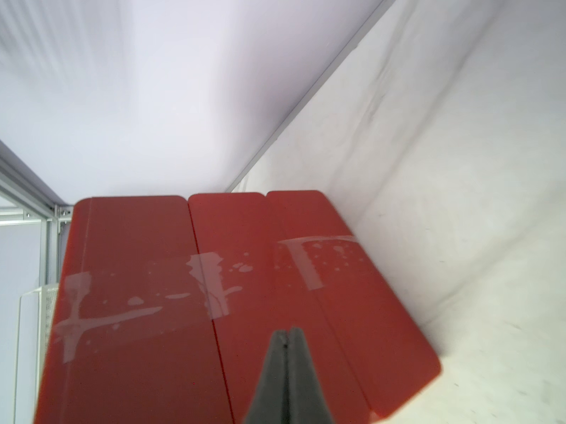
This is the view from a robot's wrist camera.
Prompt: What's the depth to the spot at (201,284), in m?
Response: 0.157 m

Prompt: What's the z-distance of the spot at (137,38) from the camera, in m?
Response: 0.222 m

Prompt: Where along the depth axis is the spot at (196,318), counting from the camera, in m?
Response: 0.143 m

